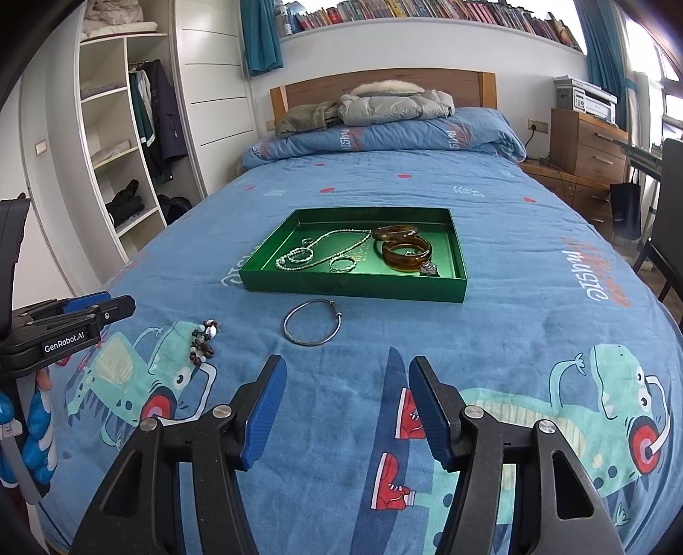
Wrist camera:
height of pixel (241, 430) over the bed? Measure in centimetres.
14.1 cm
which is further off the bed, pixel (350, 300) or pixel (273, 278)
pixel (273, 278)
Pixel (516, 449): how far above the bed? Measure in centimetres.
13.1 cm
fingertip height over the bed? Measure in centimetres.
10.5 cm
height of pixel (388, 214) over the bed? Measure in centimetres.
1.9 cm
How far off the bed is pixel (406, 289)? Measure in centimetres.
1.8 cm
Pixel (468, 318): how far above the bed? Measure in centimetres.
0.0 cm
